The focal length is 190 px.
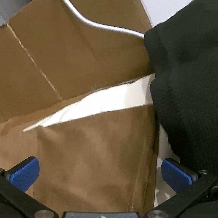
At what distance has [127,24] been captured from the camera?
288 millimetres

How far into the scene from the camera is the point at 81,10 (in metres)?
0.277

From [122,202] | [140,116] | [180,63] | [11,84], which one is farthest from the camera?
[11,84]

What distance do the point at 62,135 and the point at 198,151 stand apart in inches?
8.48

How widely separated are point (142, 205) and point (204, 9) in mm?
218

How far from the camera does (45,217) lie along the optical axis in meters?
0.053

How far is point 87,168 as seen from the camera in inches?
8.95

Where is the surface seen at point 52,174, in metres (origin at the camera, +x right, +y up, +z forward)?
(-0.076, -0.088, 0.242)

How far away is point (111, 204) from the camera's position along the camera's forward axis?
181mm

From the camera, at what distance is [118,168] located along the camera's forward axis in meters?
0.211

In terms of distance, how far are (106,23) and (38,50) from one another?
0.471 feet

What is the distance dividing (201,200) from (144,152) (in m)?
0.142

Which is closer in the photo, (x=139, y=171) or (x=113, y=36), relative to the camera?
(x=139, y=171)

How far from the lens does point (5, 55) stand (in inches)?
13.91

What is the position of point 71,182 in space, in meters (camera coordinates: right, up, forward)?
(-0.046, -0.089, 0.221)

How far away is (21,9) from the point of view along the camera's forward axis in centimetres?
28.4

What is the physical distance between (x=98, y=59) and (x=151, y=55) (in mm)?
171

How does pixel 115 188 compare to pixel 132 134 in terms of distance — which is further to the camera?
pixel 132 134

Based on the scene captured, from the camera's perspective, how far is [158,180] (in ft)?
0.593

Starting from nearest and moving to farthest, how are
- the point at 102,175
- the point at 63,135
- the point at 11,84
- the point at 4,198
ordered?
the point at 4,198 → the point at 102,175 → the point at 63,135 → the point at 11,84

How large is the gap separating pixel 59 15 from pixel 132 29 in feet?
0.406

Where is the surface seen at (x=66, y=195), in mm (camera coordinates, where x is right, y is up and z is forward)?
(-50, -102, 208)

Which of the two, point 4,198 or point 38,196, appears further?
point 38,196
